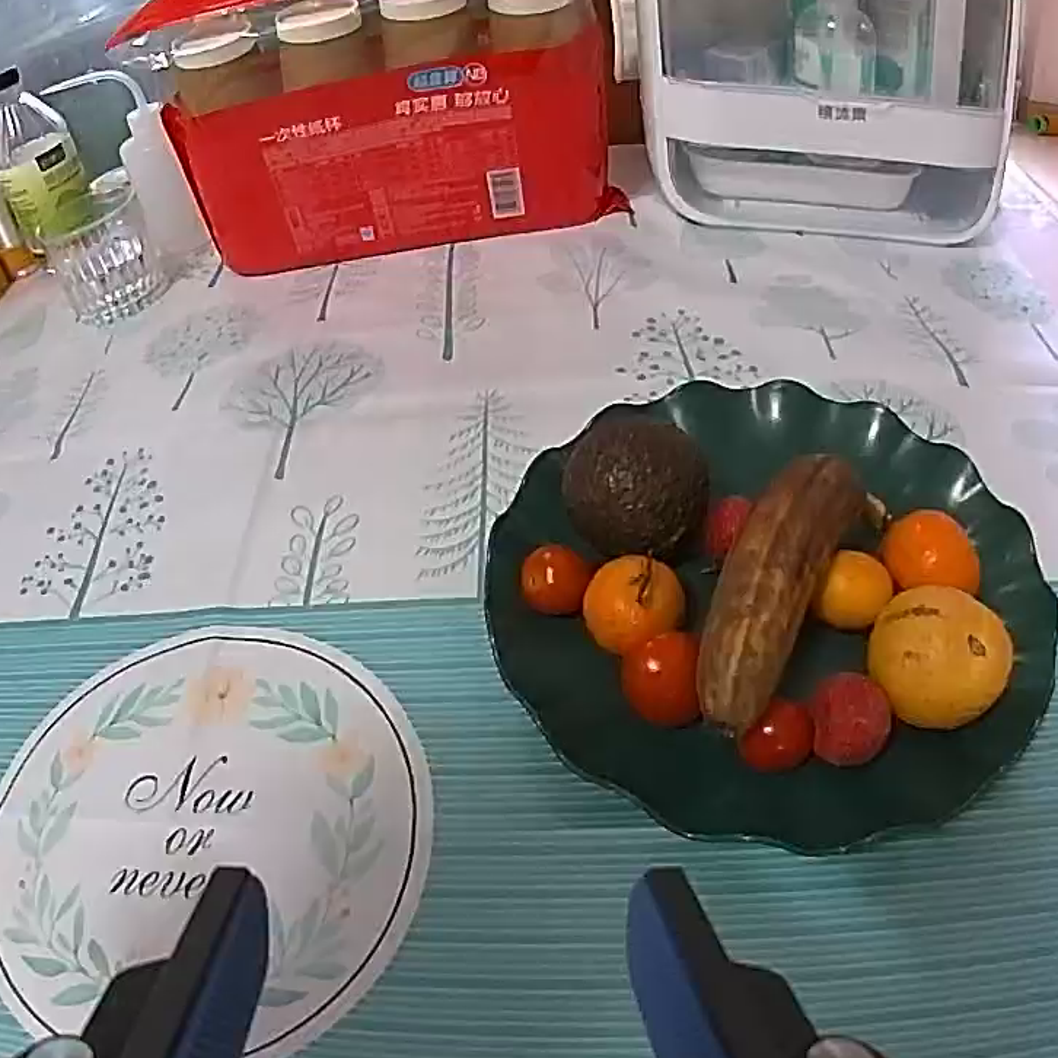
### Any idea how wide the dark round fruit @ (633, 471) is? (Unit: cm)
About 5.9 centimeters across.

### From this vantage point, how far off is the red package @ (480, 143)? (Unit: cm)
Depth: 51.3 centimeters.

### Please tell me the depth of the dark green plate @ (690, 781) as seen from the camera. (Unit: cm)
About 30.3 centimeters.

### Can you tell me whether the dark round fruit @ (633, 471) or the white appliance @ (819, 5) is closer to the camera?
Going with the dark round fruit.

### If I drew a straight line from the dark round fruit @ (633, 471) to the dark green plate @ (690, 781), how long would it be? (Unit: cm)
Looks like 12.3 centimeters.

